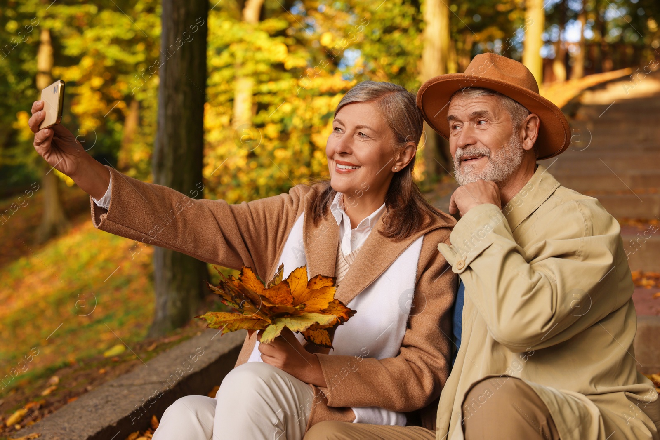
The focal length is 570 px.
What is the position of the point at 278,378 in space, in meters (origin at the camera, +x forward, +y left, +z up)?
(2.04, 0.18, -0.57)

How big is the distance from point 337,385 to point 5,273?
16005 mm

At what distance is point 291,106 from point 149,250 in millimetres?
5646

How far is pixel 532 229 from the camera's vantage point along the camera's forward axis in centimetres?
208

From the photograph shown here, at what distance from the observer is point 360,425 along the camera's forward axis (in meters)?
2.12

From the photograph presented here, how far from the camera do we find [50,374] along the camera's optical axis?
495 centimetres

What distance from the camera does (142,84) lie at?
41.4 ft

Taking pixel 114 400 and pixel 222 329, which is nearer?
pixel 222 329

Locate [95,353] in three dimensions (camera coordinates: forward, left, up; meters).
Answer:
(9.04, 3.72, -2.11)

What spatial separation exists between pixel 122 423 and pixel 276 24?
976cm

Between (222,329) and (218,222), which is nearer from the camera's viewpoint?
(222,329)

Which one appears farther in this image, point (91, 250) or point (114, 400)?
point (91, 250)

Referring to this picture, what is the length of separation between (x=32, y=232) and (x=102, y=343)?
10094mm

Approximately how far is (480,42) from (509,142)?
16.8 m

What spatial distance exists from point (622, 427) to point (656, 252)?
3.37 meters

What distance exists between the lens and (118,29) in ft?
44.2

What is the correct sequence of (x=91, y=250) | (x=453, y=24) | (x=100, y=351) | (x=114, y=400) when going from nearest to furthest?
(x=114, y=400)
(x=100, y=351)
(x=453, y=24)
(x=91, y=250)

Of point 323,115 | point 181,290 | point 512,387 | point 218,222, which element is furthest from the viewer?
point 323,115

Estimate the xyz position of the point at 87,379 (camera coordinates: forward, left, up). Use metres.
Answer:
(4.00, 1.70, -1.12)

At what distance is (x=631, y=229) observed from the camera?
5391mm

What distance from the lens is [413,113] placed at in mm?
2561

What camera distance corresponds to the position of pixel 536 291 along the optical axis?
1741 mm

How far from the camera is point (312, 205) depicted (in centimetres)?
262
